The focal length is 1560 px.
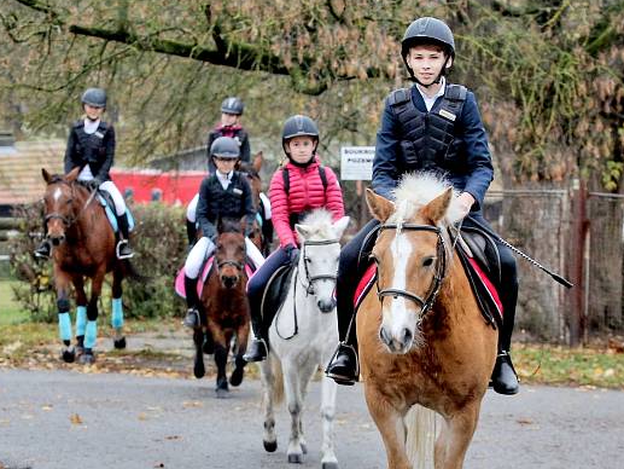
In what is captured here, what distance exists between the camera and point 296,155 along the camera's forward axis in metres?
12.1

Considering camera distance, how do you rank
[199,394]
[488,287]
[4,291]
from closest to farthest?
[488,287] < [199,394] < [4,291]

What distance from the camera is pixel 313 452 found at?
479 inches

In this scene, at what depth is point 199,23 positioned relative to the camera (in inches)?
816

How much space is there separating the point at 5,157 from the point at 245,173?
46.9 meters

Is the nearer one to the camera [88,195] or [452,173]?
[452,173]

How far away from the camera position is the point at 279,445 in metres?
12.5

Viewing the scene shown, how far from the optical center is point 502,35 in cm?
2092

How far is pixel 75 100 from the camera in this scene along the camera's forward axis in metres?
22.8

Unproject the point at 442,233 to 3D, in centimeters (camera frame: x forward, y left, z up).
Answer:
(763, -64, 0)

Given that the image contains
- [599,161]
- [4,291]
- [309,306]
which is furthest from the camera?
[4,291]

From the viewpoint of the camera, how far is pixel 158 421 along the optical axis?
13.9 metres

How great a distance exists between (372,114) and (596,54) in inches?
136

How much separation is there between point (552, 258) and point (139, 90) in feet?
22.5

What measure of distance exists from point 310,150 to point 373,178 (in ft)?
11.3

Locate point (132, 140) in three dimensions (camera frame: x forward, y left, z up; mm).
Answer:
(24942, 2879, 1498)

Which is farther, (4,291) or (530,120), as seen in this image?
(4,291)

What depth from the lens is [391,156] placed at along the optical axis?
884 centimetres

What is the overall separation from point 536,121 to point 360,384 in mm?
6207

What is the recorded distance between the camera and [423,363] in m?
7.94

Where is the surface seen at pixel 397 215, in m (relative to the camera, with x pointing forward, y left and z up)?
(7.50, -0.41, 0.09)

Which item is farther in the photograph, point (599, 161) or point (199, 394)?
point (599, 161)

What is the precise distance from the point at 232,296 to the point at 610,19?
28.7 feet
